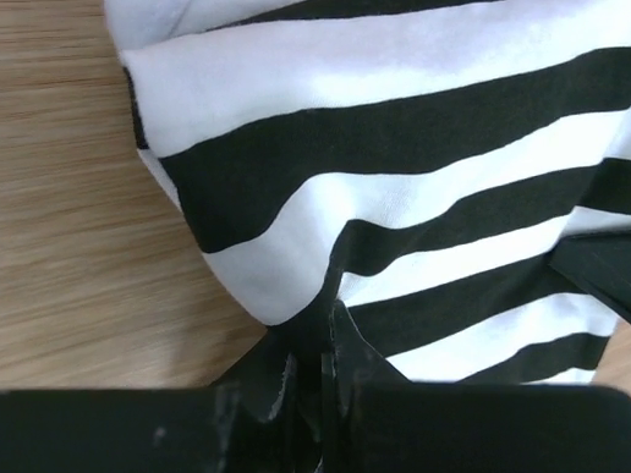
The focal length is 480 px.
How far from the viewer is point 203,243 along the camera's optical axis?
111 millimetres

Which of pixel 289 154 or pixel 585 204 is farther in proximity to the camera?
pixel 585 204

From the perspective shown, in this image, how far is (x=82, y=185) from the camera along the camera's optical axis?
0.361 ft

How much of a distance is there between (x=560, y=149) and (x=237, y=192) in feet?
0.37

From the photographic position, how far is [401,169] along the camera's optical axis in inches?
4.93

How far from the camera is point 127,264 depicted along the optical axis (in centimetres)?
12.4

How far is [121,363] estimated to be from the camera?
136mm

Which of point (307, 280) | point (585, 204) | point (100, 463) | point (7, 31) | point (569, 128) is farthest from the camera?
point (585, 204)

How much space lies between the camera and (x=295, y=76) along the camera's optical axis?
0.330 feet

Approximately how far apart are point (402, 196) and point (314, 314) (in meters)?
0.04

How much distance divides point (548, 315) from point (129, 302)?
16.7 centimetres

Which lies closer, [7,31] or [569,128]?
[7,31]

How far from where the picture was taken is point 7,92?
9.6cm

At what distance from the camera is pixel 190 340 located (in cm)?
14.3

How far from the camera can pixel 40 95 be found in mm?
99

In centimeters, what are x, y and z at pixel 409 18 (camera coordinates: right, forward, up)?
(2.2, 11.3, 5.1)

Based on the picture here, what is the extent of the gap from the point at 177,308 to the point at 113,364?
24 millimetres

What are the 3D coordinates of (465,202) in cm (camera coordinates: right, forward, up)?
(4.7, 15.0, 1.1)

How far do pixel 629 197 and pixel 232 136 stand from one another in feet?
0.52

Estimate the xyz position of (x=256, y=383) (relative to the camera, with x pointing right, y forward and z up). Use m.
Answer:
(-0.010, 0.080, -0.025)

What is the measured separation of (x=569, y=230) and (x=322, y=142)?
0.12 m

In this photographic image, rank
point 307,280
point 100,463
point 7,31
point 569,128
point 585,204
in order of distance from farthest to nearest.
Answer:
point 585,204
point 569,128
point 307,280
point 7,31
point 100,463
